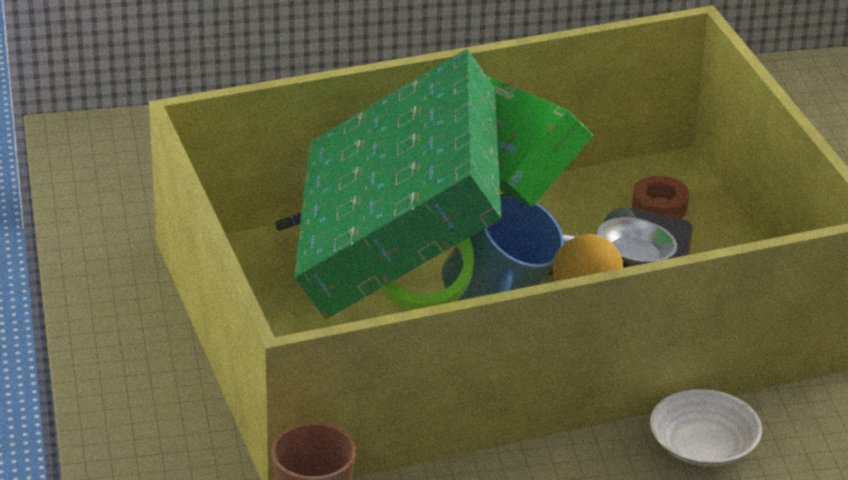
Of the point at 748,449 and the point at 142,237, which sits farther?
the point at 142,237

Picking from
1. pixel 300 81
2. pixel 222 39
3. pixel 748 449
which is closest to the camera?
pixel 748 449

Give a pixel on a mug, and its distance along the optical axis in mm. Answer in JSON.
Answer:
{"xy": [508, 251], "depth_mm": 2492}

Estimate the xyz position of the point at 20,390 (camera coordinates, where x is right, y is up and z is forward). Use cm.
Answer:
(-58.0, -21.6, 369.4)

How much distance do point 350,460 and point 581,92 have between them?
61.3 cm

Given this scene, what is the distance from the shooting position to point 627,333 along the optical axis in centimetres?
232.7

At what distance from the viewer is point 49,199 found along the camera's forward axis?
2652 millimetres

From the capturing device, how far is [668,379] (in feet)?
7.80

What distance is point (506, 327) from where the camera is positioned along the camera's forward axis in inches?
89.48

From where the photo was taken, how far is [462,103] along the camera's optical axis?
2.38 m

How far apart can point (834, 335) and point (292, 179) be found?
1.864 feet

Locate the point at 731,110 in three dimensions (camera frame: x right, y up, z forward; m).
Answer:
(0.315, 0.133, 2.636)

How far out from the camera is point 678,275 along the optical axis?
2.31m

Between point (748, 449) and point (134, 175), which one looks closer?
point (748, 449)

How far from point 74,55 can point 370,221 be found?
0.59m

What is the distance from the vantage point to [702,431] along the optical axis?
237.2cm

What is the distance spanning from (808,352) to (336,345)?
48.2 centimetres

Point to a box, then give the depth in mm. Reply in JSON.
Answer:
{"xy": [399, 184], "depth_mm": 2311}

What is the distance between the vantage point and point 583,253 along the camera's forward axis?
93.13 inches
